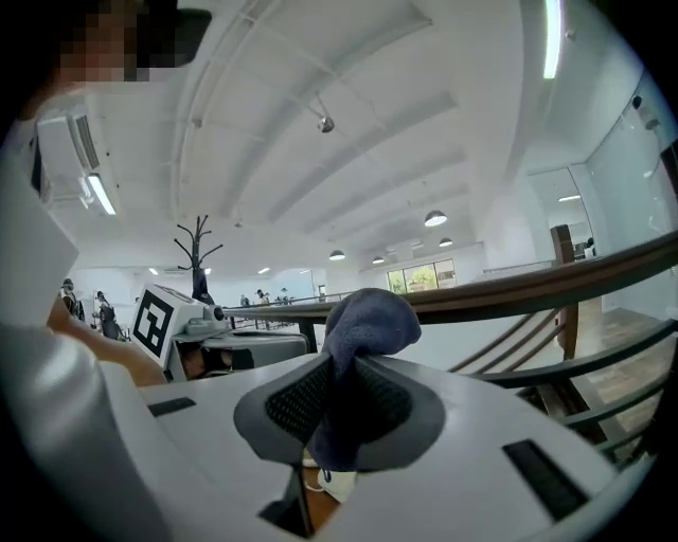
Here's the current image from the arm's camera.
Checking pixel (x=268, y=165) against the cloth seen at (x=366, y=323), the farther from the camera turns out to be pixel (x=268, y=165).
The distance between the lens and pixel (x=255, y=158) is 2.86 m.
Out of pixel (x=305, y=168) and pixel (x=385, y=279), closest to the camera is pixel (x=305, y=168).
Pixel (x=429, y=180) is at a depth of 4.30 m.
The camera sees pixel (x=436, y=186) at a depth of 4.59 m.
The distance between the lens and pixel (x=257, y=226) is 5.57 m.
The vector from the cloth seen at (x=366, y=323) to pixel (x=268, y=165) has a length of 4.44 m.
